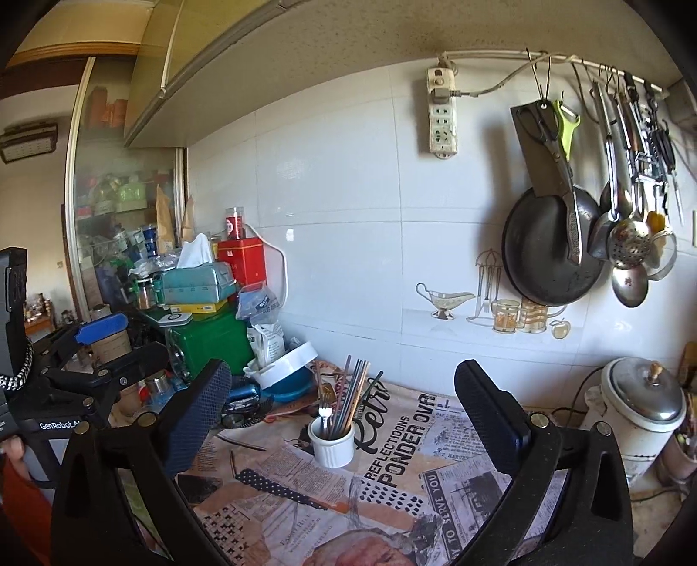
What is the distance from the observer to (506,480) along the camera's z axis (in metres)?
0.357

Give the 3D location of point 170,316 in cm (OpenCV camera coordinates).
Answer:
(-46.6, 7.9, 63.1)

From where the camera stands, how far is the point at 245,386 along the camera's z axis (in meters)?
0.635

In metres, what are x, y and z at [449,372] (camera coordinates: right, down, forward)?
(0.264, 0.205, 0.593)

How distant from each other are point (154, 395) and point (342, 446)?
17.60 inches

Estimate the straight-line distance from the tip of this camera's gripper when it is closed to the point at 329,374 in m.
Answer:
0.648

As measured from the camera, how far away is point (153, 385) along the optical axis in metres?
0.474

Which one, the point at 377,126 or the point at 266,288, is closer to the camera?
the point at 377,126

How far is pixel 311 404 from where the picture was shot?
25.50 inches

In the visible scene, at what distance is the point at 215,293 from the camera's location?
66.4 centimetres

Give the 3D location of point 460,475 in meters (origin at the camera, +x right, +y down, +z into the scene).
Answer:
(0.240, 0.379, 0.405)

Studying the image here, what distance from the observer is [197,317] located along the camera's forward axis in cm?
65.8

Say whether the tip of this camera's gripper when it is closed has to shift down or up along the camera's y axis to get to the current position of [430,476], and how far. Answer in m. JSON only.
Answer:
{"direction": "down", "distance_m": 0.342}

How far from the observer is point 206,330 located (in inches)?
23.98

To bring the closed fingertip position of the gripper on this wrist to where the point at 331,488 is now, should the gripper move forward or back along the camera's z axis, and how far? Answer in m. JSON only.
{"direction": "forward", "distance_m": 0.287}

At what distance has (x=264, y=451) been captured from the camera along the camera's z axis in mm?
511

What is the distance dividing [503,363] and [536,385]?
11.0 cm

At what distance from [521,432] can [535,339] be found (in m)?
0.552

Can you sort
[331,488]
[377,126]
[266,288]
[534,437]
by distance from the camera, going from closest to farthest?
[534,437] < [331,488] < [377,126] < [266,288]

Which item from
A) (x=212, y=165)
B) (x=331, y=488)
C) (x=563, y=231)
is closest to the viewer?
(x=563, y=231)

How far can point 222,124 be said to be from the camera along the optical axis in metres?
0.748

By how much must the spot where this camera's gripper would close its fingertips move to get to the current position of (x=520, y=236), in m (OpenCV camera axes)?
(0.310, -0.126, 0.256)

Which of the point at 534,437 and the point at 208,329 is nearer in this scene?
the point at 534,437

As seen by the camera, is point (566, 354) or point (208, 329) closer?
point (566, 354)

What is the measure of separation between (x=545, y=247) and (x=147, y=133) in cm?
111.7

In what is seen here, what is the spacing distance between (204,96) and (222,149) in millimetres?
299

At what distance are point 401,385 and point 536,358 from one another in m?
0.356
